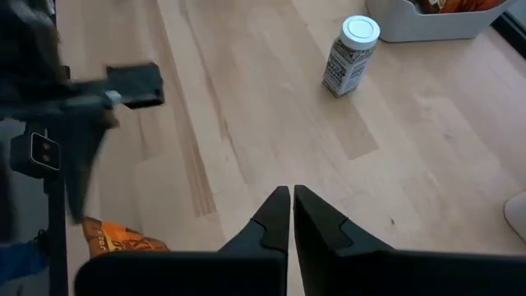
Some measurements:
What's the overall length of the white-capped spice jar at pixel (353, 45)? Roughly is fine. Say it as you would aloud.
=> Four inches
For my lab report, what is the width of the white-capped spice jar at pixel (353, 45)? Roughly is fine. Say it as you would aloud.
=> Two inches
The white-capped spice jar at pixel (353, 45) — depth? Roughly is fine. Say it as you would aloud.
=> Twelve inches
